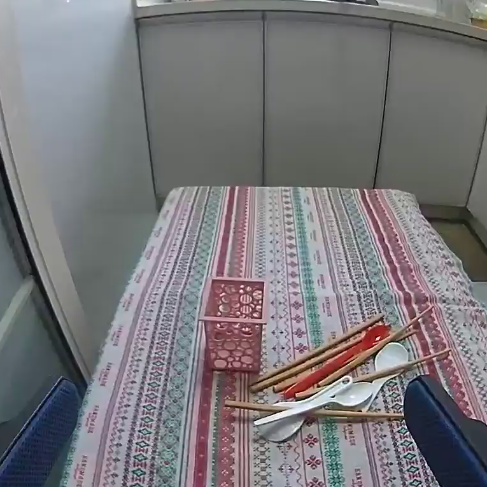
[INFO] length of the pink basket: 5 inches
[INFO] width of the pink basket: 3 inches
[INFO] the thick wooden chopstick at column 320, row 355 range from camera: 21 inches
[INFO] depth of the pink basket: 19 inches
